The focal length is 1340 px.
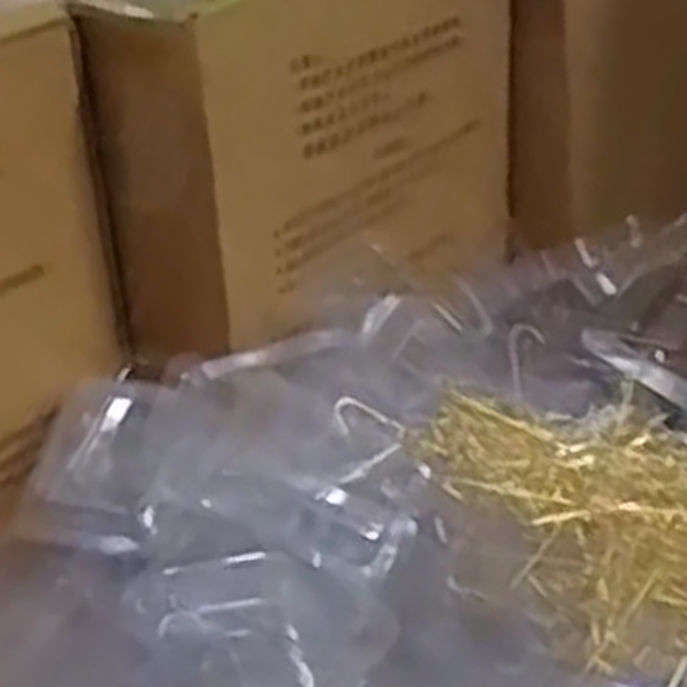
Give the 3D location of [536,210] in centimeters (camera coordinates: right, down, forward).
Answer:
(12.3, -8.5, 85.6)

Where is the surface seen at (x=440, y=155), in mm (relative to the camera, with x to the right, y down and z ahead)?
(57, -110, 783)

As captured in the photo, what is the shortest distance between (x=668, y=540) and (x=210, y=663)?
18.7cm

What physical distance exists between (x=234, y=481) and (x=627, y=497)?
6.64 inches

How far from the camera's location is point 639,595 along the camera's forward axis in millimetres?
509

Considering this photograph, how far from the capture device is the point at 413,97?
744 millimetres

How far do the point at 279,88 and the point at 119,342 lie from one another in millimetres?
157

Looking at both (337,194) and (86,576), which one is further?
(337,194)

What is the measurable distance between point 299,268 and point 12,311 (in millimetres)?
148

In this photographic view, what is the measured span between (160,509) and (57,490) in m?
0.06

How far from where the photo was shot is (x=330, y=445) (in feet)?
1.94

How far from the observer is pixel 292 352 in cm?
61.6

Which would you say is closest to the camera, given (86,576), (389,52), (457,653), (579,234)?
(457,653)

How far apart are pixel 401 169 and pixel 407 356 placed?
0.14m

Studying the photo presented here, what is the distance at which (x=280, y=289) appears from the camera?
68.9 centimetres

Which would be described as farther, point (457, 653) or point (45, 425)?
point (45, 425)

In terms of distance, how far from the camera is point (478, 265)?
32.84 inches

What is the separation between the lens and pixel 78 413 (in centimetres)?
65.8

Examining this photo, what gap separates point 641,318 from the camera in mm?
743

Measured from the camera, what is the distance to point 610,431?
54.5 centimetres

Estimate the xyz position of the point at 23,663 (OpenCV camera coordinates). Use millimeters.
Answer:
(-137, 137, 583)

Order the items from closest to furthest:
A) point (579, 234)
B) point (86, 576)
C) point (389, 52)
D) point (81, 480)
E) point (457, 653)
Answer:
point (457, 653) → point (86, 576) → point (81, 480) → point (389, 52) → point (579, 234)

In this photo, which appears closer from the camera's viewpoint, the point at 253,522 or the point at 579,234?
the point at 253,522
